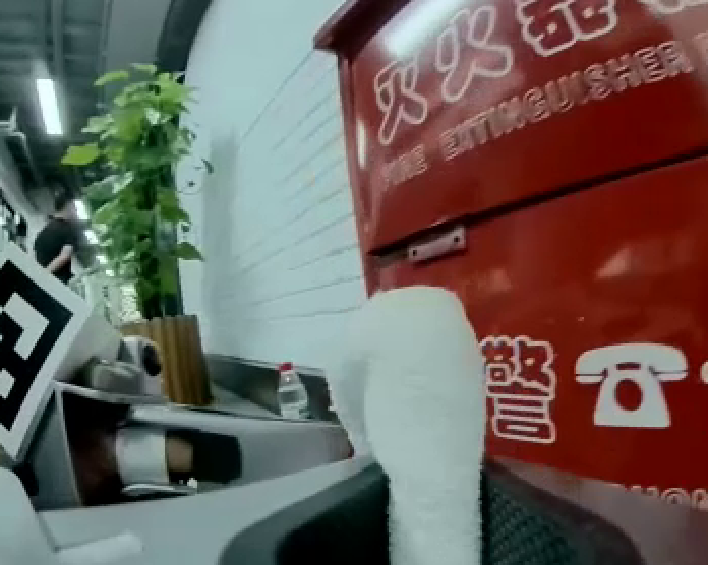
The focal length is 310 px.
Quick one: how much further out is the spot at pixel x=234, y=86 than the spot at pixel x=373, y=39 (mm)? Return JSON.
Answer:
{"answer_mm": 1109}
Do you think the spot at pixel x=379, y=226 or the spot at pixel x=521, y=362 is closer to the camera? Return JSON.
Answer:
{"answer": "spot at pixel x=521, y=362"}
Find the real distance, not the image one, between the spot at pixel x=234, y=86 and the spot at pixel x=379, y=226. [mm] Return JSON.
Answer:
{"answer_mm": 1531}
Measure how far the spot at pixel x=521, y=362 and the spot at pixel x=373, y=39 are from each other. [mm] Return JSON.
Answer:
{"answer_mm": 271}
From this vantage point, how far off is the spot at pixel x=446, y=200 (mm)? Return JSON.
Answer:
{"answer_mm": 169}
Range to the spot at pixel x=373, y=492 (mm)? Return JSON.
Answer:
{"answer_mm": 75}
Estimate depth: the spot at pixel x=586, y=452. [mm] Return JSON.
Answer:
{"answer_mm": 106}
